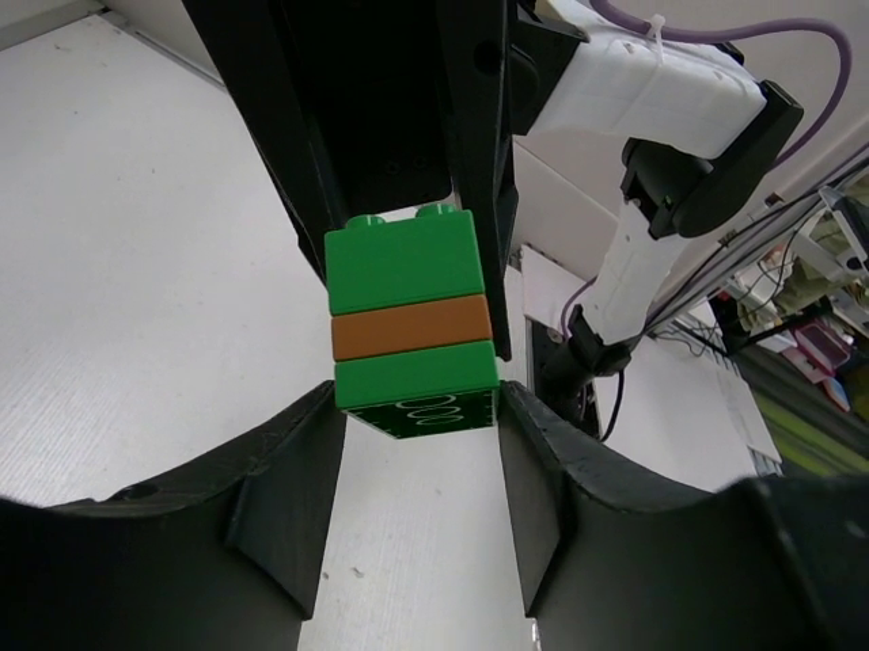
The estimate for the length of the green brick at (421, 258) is 0.031 metres.
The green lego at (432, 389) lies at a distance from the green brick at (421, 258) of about 0.027 metres.
